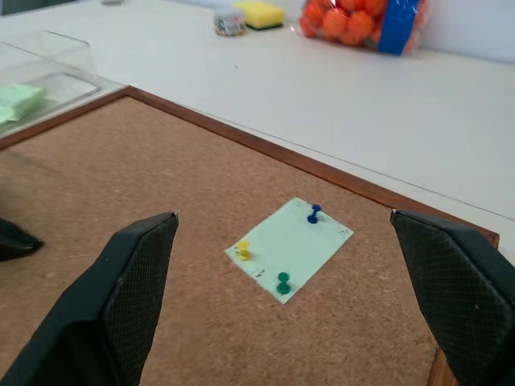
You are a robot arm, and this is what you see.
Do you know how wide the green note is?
5.0 centimeters

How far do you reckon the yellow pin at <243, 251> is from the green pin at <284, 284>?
3.4 centimeters

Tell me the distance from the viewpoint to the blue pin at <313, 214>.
21.9 centimeters

